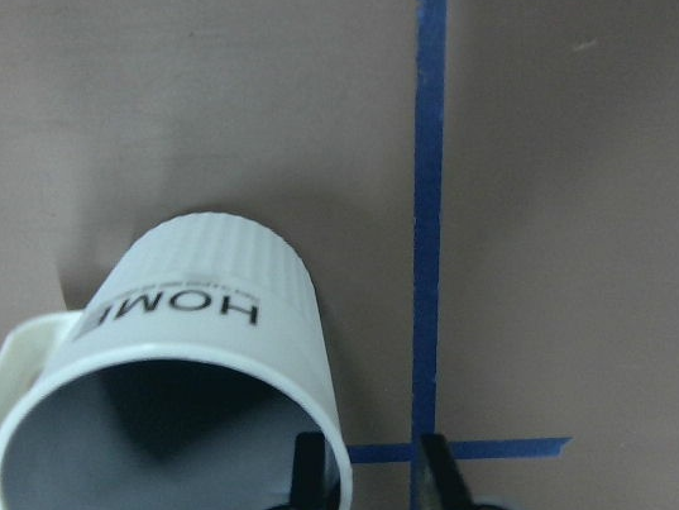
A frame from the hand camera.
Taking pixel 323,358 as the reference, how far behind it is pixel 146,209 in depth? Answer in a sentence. The distance from the camera to pixel 146,209 minus the distance to pixel 323,358 comes out to 5.1 cm.
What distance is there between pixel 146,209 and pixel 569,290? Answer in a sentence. Pixel 569,290 lies at a distance from pixel 146,209 of about 16.5 cm.
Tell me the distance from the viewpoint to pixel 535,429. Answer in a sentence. Pixel 535,429 is at a depth of 25.5 cm.
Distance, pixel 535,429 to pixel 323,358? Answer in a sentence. In the real scene, pixel 535,429 and pixel 323,358 are separated by 13.7 cm, point to point.
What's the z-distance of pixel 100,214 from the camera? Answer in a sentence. From where the picture was taken, pixel 100,214 is about 21.4 cm away.
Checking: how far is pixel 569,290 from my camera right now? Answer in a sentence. The z-distance from the camera to pixel 569,290 is 23.1 cm.
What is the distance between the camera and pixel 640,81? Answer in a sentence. The range from the camera to pixel 640,81 is 20.3 cm.
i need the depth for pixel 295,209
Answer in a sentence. In camera coordinates, pixel 295,209 has a depth of 21.6 cm.
